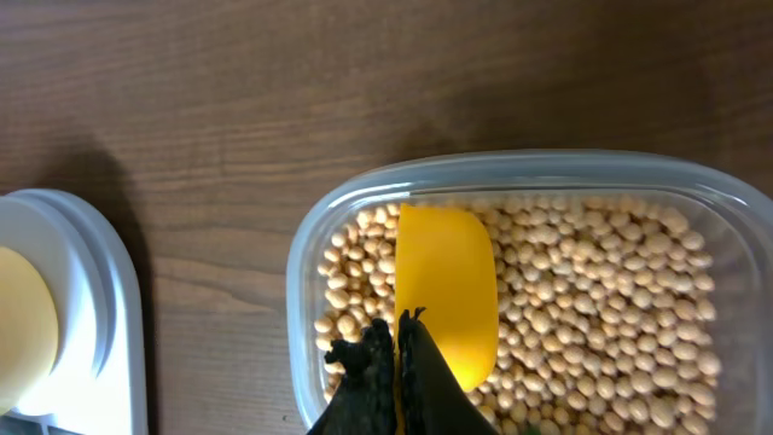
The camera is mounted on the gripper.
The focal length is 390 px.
Query: Estimate how far the scale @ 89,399 sits to the left or right of the gripper tips. Report lengths in cm.
Result: 19.2 centimetres to the left
Query: Estimate how far the yellow scoop @ 460,312 sits to the left or right of the gripper tips. Report lengths in cm.
Result: 2.3 centimetres to the right
Query: How far ahead, along the approach direction, is the scale from the gripper fingers? Report lengths in cm.
Result: approx. 10.8 centimetres
Query: Suppose you drive the end effector forward by 1 centimetre. Would you still come up short of the yellow scoop @ 460,312? Answer yes or no.
Result: yes
Query: Determine, in the wrist camera frame, whether the TCP must shift up or down to point straight at the scale.
Result: down
